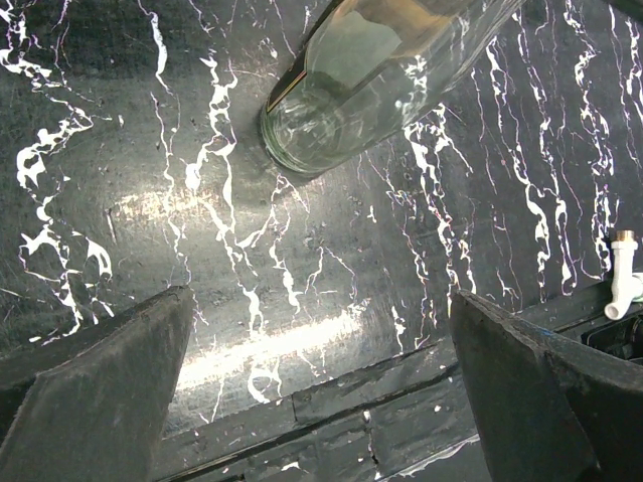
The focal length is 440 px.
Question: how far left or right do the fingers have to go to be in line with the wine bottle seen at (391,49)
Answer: right: 36 millimeters

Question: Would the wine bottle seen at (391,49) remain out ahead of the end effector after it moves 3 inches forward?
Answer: yes

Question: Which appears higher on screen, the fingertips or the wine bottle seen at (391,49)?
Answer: the wine bottle seen at (391,49)

